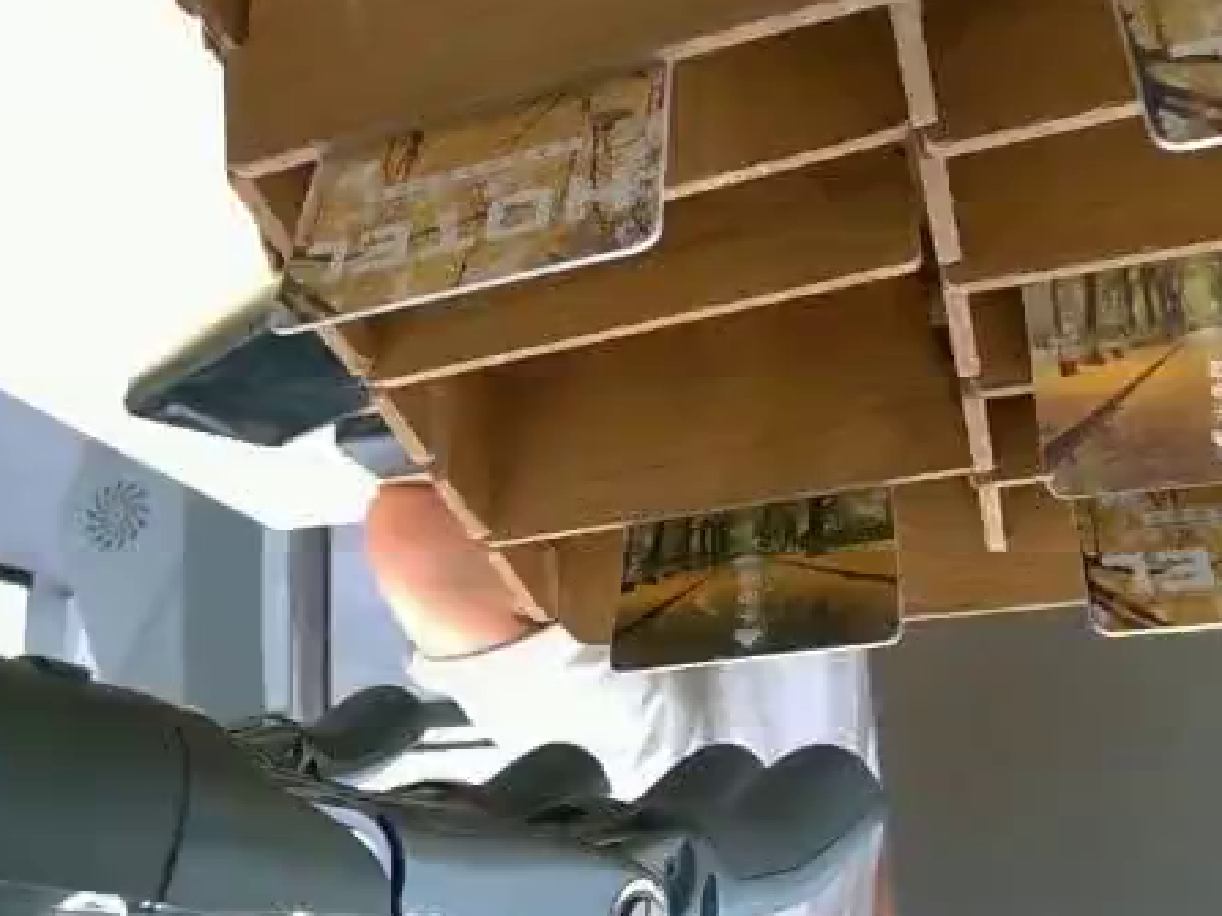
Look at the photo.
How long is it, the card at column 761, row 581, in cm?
5.2
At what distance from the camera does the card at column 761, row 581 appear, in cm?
22.1
